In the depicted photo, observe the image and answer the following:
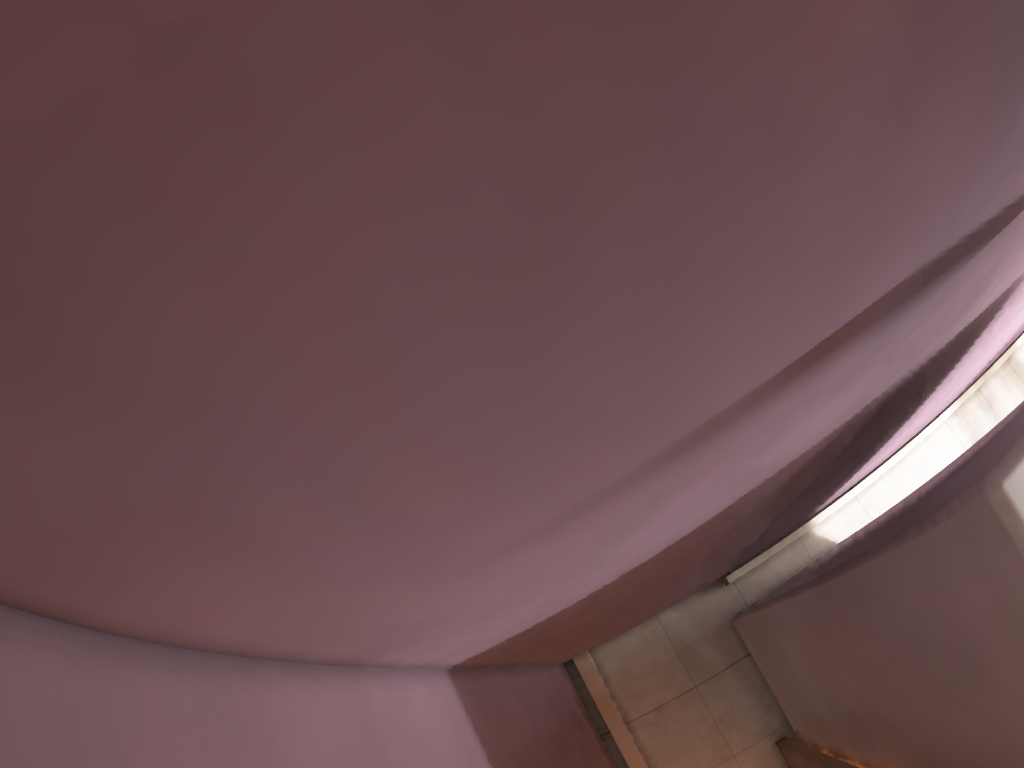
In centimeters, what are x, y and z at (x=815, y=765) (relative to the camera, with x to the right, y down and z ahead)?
(122.2, 153.6, 149.0)

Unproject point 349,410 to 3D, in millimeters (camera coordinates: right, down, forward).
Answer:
(-62, 10, 195)

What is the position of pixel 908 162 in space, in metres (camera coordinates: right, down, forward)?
(0.228, -0.127, 0.225)

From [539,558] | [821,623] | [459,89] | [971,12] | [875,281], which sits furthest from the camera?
[821,623]

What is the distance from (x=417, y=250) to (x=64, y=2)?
4.61 inches

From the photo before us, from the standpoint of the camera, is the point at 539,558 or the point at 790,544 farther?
the point at 790,544

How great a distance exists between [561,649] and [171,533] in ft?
5.398

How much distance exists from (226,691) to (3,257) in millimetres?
396

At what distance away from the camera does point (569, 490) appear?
36.6cm

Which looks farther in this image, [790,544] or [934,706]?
[790,544]

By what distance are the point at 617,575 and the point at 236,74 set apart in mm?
812

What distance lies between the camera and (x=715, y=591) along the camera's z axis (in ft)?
8.240

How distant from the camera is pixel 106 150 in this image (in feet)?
0.280

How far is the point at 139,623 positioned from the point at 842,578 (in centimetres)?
140.2

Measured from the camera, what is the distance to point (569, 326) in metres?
0.214

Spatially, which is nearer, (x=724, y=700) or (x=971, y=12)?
(x=971, y=12)

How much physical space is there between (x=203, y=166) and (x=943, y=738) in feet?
5.162

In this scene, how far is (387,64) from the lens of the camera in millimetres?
104

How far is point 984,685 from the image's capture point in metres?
0.603

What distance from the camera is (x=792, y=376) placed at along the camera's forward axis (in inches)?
15.85

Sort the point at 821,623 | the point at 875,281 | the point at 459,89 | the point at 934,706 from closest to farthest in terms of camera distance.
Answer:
the point at 459,89
the point at 875,281
the point at 934,706
the point at 821,623

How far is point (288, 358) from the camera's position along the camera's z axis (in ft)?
0.528

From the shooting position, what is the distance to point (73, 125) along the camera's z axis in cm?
7.7
